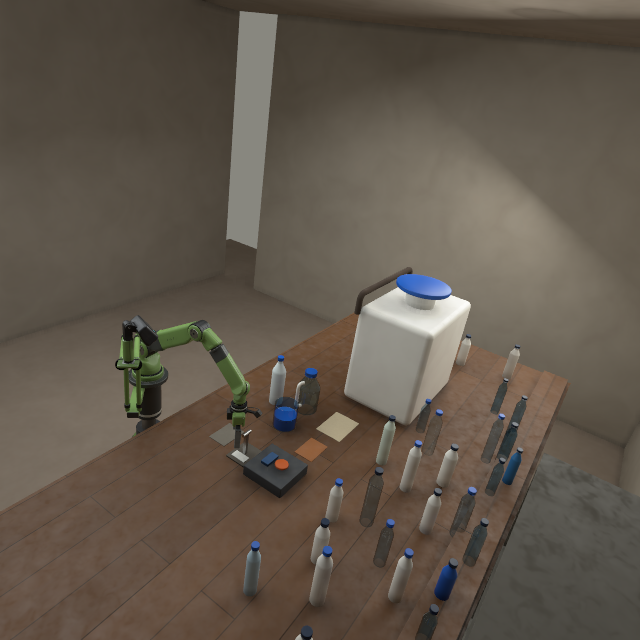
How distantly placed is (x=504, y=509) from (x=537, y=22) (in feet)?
8.390

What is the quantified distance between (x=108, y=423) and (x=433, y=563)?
231.9cm

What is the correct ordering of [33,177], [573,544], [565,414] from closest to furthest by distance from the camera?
[573,544] < [33,177] < [565,414]

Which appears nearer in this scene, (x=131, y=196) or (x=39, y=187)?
(x=39, y=187)

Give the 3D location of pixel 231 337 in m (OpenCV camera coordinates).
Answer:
(-0.796, 0.157, 4.434)

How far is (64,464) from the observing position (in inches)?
112.16

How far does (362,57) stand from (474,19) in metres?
1.245

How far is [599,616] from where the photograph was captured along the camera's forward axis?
67.0 centimetres

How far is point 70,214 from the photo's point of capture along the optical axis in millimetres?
3941

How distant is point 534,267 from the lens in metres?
3.745

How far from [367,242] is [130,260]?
2.202 meters

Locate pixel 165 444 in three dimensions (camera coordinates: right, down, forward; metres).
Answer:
(-0.644, 0.519, 2.057)

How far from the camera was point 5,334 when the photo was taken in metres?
3.853

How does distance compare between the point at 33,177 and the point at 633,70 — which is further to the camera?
the point at 33,177

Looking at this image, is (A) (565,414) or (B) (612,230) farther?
(A) (565,414)

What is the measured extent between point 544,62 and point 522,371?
208.5 cm

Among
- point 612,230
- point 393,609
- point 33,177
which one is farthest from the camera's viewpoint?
point 33,177

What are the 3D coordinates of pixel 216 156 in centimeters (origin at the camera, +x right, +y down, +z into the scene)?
(-105.1, -166.0, 500.5)

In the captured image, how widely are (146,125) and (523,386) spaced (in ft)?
11.899

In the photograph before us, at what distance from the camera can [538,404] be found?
267.3cm

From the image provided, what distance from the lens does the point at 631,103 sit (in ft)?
10.255

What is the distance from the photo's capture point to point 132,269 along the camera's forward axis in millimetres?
4642

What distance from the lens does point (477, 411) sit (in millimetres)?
2603
